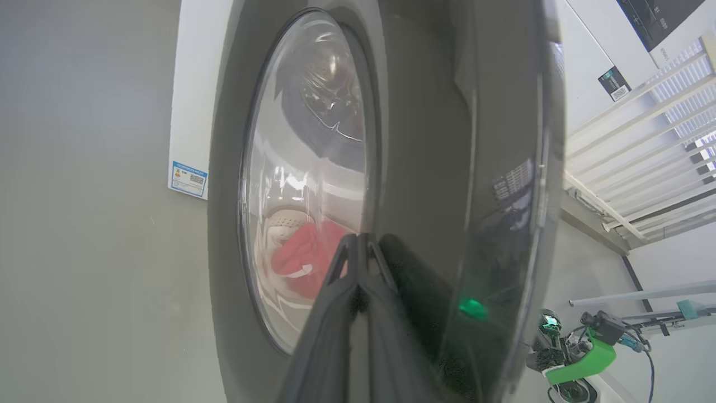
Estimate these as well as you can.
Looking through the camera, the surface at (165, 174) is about 70.4 cm away.
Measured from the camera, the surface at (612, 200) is 187.8 cm away.
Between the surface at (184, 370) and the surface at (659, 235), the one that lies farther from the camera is the surface at (659, 235).
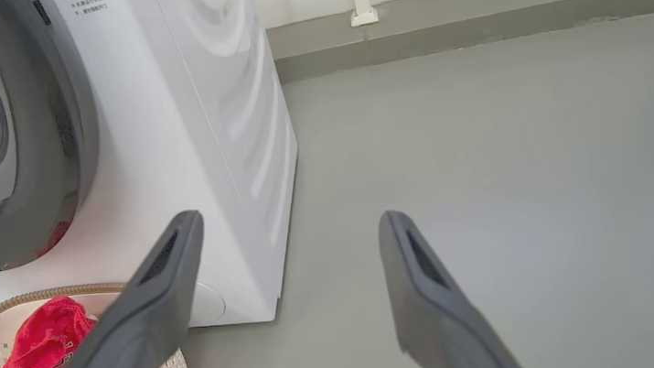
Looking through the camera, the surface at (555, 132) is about 92.0 cm away.
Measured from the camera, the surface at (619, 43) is 113.8 cm away.
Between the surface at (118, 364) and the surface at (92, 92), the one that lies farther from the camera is the surface at (92, 92).
